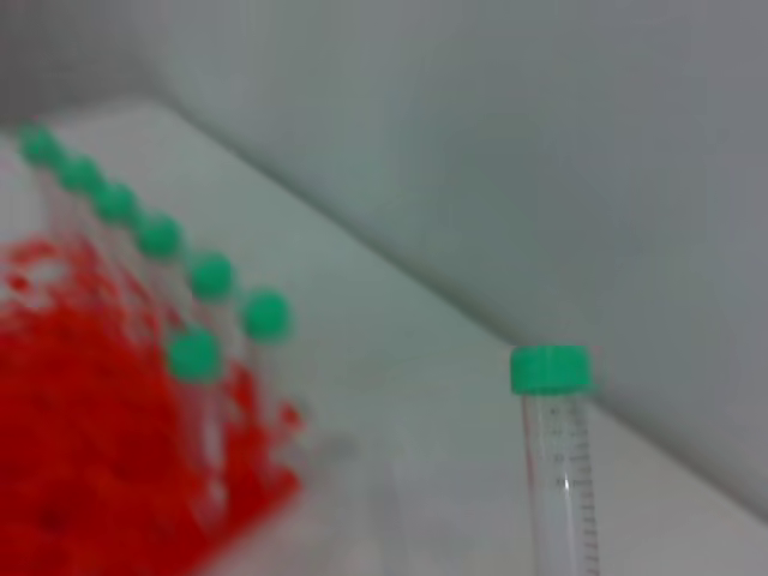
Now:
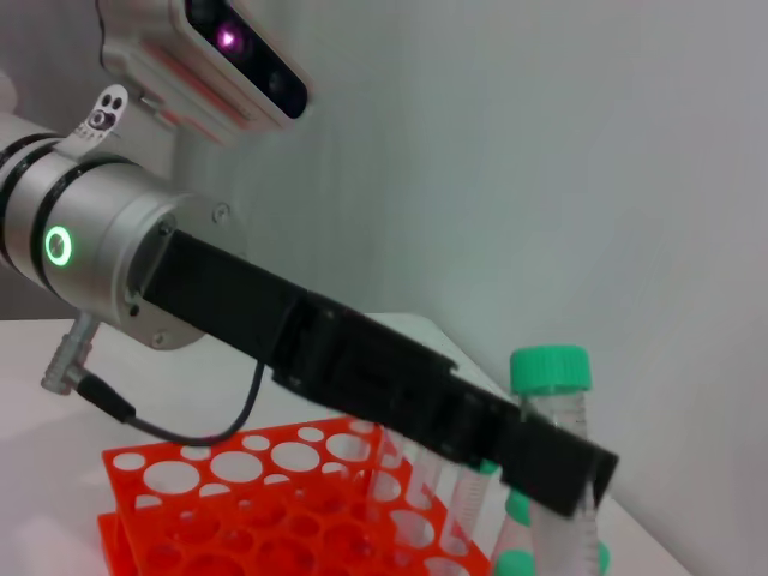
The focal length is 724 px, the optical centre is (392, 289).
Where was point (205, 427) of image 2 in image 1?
out of view
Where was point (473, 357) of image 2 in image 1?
[259, 178]
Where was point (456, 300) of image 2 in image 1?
[228, 121]
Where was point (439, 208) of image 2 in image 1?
[184, 21]
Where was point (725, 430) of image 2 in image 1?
[482, 193]
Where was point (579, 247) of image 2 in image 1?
[323, 36]
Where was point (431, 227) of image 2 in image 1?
[182, 45]
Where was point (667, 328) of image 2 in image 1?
[417, 104]
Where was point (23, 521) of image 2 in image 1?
out of view
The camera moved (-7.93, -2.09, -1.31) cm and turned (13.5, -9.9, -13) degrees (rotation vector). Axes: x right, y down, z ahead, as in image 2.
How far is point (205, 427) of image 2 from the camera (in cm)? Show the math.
Same point in image 1: out of view, so can't triangulate
Depth by eye ≈ 54.2 cm
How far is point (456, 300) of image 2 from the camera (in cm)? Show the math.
Same point in image 1: (228, 121)
Lens distortion: small
Without the rotation = (228, 121) rotated by (-13.5, 9.9, 13) degrees = (379, 278)
Disparity in x = 379 − 456 = -77 px
Pixels from centre = 379 − 392 = -13 px
Depth = (focal length × move right − pixels from centre × move ahead) / disparity = (724 × (-7.93) − (-13) × (-1.31)) / (-77) = (-5741.32 − 17.03) / (-77) = -5758.35 / (-77) = 74.8 cm
